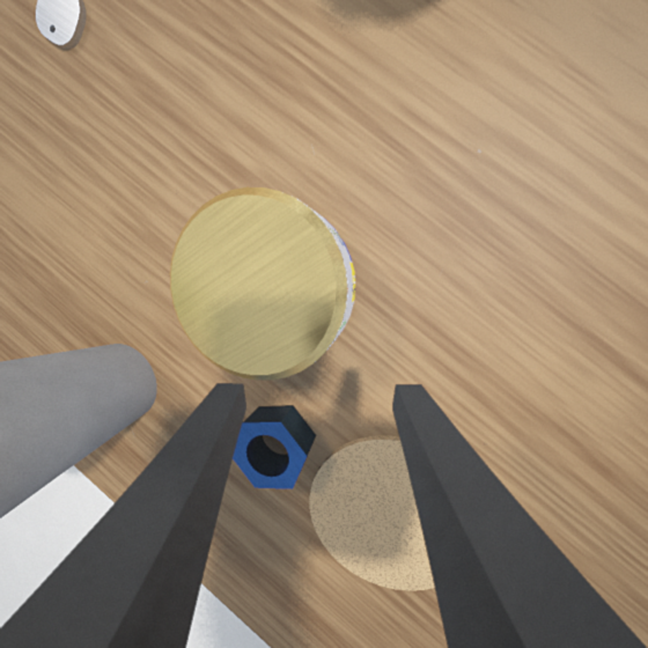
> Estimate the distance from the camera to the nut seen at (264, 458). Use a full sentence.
The nut seen at (264, 458) is at a depth of 0.172 m.
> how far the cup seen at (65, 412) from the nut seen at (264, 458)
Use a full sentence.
The real-world distance between the cup seen at (65, 412) and the nut seen at (264, 458) is approximately 0.098 m.
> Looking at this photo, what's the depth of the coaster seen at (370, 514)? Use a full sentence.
The coaster seen at (370, 514) is at a depth of 0.168 m.
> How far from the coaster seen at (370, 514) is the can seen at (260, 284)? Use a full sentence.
The real-world distance between the can seen at (260, 284) and the coaster seen at (370, 514) is approximately 0.143 m.
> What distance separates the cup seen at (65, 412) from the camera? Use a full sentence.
Along the camera's viewing axis, the cup seen at (65, 412) is 0.134 m out.
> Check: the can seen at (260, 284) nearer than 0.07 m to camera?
Nope.
